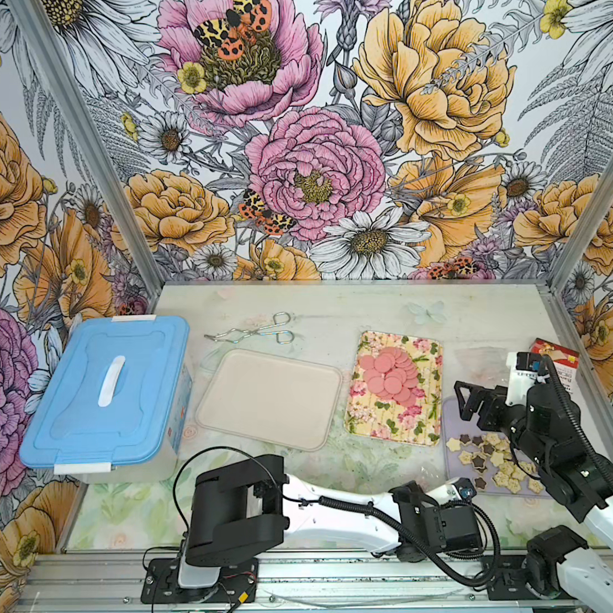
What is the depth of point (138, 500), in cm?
84.7
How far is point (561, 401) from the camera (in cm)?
58.1
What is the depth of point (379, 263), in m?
1.24
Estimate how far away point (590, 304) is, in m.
1.12
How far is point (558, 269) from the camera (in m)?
1.22
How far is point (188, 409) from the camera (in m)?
0.97
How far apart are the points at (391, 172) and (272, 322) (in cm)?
49.5
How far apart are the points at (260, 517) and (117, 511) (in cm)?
56.7
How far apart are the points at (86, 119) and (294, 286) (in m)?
0.65
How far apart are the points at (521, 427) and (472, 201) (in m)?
0.63
